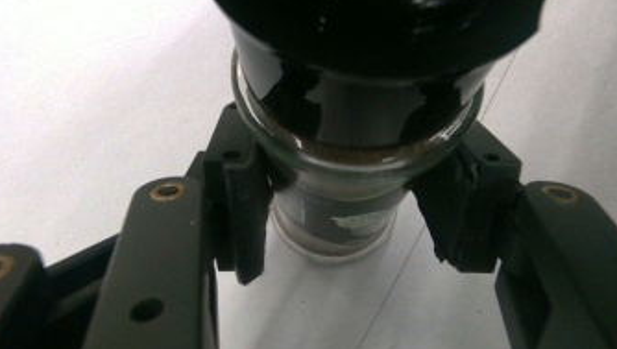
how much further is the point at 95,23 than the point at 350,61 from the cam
0.136 m
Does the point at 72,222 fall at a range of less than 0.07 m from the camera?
no
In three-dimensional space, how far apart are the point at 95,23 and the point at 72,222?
0.088 m
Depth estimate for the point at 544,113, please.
0.153 m
